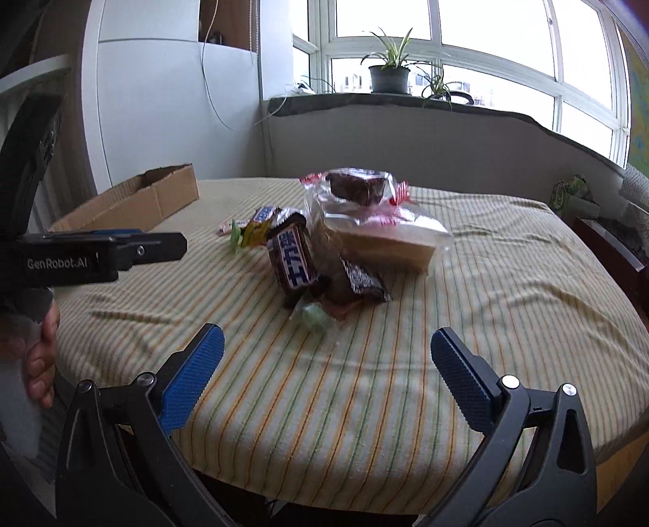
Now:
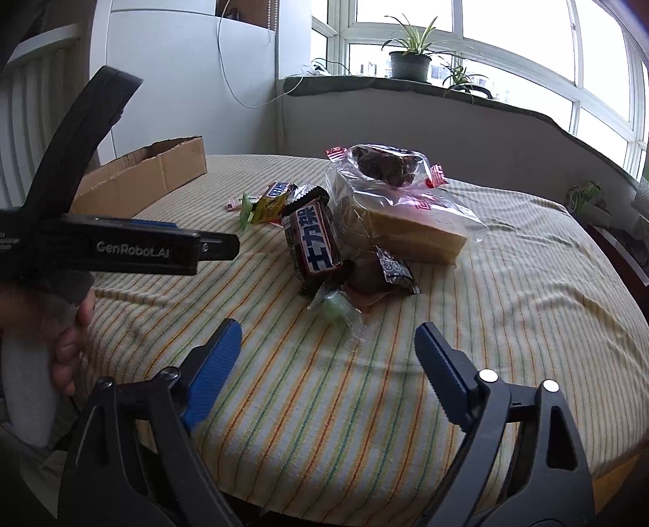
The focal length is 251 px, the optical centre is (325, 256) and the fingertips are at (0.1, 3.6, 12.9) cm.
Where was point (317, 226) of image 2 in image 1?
[295, 247]
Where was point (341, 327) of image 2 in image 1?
[319, 334]
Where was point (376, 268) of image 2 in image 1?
[347, 281]
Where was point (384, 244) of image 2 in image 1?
[355, 259]
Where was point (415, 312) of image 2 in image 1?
[385, 317]
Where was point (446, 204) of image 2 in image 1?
[413, 219]
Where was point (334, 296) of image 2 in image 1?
[311, 307]
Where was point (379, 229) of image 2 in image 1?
[349, 247]
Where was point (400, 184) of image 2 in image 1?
[368, 204]
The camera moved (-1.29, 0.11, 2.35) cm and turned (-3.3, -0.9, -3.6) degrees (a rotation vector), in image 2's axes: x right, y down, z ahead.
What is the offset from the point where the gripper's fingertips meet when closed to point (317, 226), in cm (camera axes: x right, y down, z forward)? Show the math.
Match in image 1: (295, 247)
Lens distortion: small
Without the rotation = (295, 247) rotated by (3.3, 0.9, 3.6) degrees = (300, 231)
Disparity in x = 300 − 317 = -17 px
Pixels from centre = 300 − 325 = -25 px
Depth = (focal length × move right − pixels from centre × move ahead) ÷ disparity = (251 × (-1.29) − (-25) × 2.35) ÷ (-17) = (-323.79 − (-58.75)) ÷ (-17) = -265.04 ÷ (-17) = 15.6 cm
Right of the camera = (x − centre x) × depth ÷ focal length = (317 − 325) × 15.6 ÷ 251 = -0.5 cm
Down from the camera = (y − centre y) × depth ÷ focal length = (226 − 256) × 15.6 ÷ 251 = -1.9 cm
Offset = (right, down, depth) − fingertips = (-0.5, -1.9, 15.6) − (0.1, 3.6, 12.9) = (-0.6, -5.5, 2.7) cm
If I closed now, would that point be between the fingertips? no
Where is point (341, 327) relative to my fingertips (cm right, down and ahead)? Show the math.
Match in image 1: (319, 334)
Lens distortion: small
Without the rotation = (319, 334) rotated by (3.3, 0.9, 3.6) degrees = (319, 318)
Disparity in x = 319 − 341 = -22 px
Pixels from centre = 319 − 325 = -6 px
Depth = (focal length × move right − pixels from centre × move ahead) ÷ disparity = (251 × (-1.29) − (-6) × 2.35) ÷ (-22) = (-323.79 − (-14.1)) ÷ (-22) = -309.69 ÷ (-22) = 14.1 cm
Right of the camera ≈ 0.9 cm
Down from the camera ≈ 4.2 cm
Offset = (right, down, depth) − fingertips = (0.9, 4.2, 14.1) − (0.1, 3.6, 12.9) = (0.8, 0.6, 1.2) cm
If I closed now, would that point be between the fingertips? maybe
